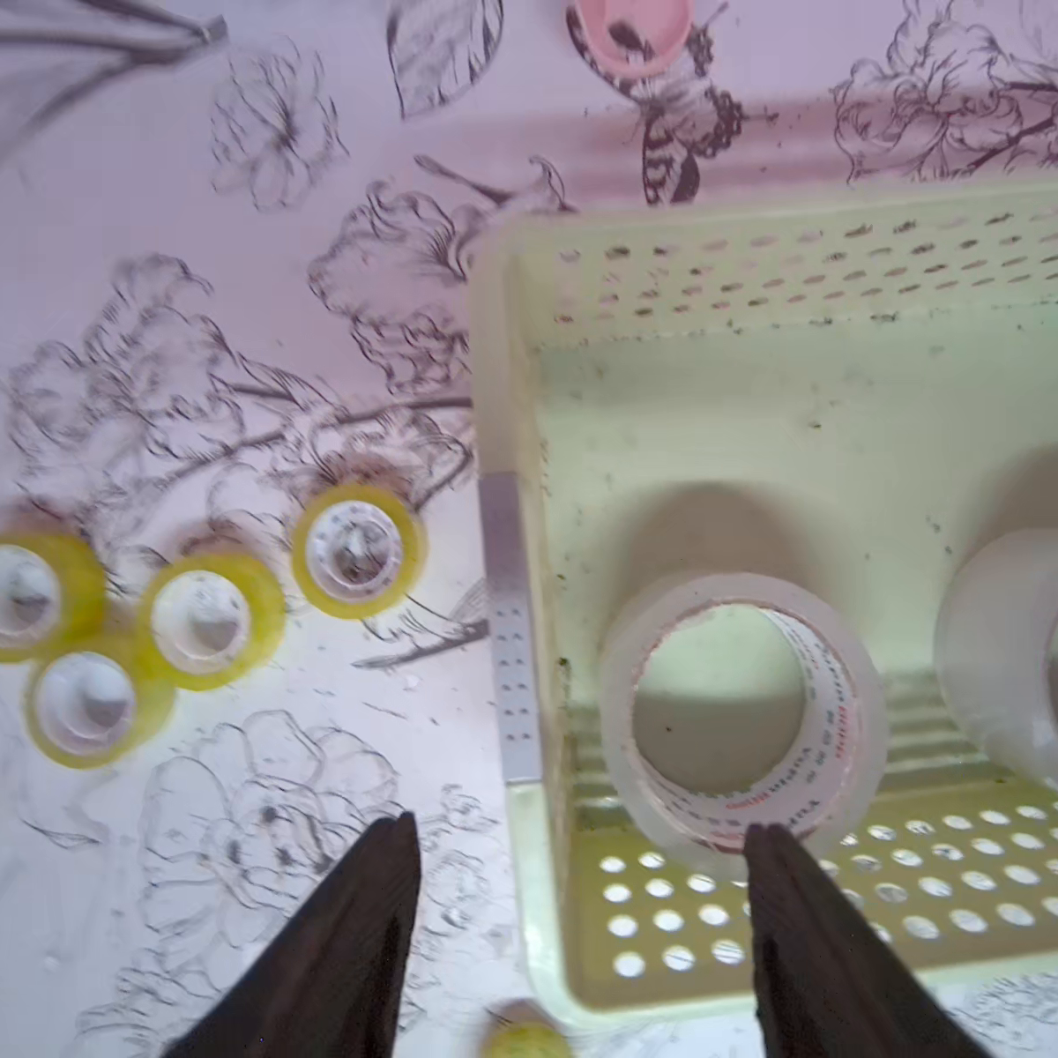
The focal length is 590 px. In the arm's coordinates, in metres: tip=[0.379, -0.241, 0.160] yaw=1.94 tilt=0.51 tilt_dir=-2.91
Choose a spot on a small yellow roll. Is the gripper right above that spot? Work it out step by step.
Small yellow roll: pixel (25, 585)
Where the gripper would land: (556, 671)
Error right in the picture ≈ -0.208 m
Error up in the picture ≈ 0.033 m
Picture right, in the arm's axes = (cos(yaw), sin(yaw)) = (cos(1.94), sin(1.94)) = (-0.361, 0.933)
Picture up, in the arm's axes = (-sin(yaw), cos(yaw)) = (-0.933, -0.361)
Move = error right × picture right + error up × picture up = -0.208 × (-0.361, 0.933) + 0.033 × (-0.933, -0.361) = (0.044, -0.206) m
New position = tip + move = (0.379, -0.241) + (0.044, -0.206) = (0.423, -0.447) m
Length of the move = √(0.044² + (-0.206)²) = 0.211 m
Lined up (within 0.02 m)? 0.211 ≥ 0.02, so no
